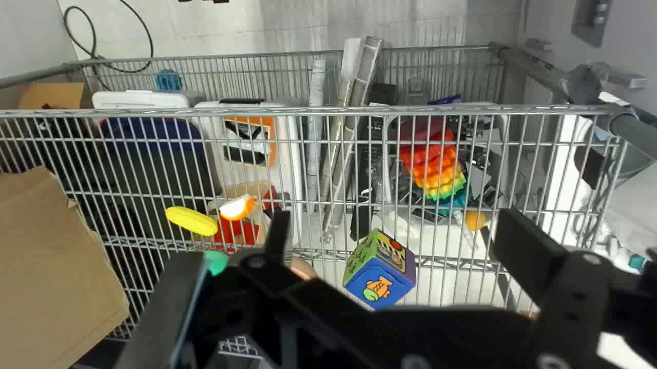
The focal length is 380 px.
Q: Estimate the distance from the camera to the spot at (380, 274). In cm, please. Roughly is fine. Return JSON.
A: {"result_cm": 51}
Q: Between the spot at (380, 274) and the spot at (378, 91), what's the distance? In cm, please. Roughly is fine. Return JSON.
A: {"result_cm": 68}
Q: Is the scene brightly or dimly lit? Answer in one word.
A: Brightly
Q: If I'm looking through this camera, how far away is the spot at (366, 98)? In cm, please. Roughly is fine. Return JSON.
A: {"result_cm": 106}
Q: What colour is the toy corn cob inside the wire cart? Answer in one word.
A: Yellow
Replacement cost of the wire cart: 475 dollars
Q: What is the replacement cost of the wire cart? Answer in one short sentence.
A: The replacement cost of the wire cart is 475 dollars.
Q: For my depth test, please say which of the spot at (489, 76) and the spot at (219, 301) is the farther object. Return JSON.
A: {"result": "spot at (489, 76)"}
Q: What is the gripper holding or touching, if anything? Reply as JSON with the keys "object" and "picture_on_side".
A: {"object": "colourful cube", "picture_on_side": "orange cartoon animal"}
